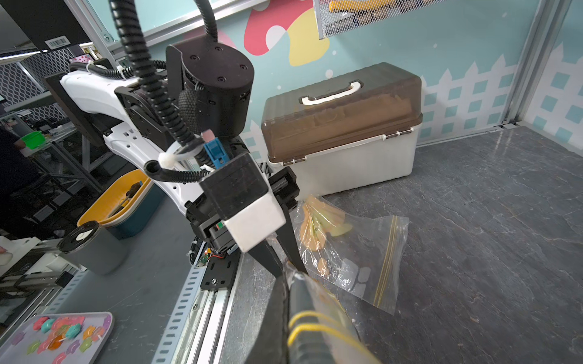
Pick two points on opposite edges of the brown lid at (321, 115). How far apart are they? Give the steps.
True size ≈ 31.6 cm
Edges: (262, 131), (420, 89)
Size in pixels = √((420 - 262)² + (131 - 89)²) = 163 px
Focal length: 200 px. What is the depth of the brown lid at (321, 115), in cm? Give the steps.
Depth = focal length · true size / size in pixels = 200 · 31.6 / 163 = 38.8 cm
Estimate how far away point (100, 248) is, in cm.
49.5
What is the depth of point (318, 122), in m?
0.421
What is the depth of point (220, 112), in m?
0.171
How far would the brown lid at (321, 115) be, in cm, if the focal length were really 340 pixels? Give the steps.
Depth = focal length · true size / size in pixels = 340 · 31.6 / 163 = 65.9 cm
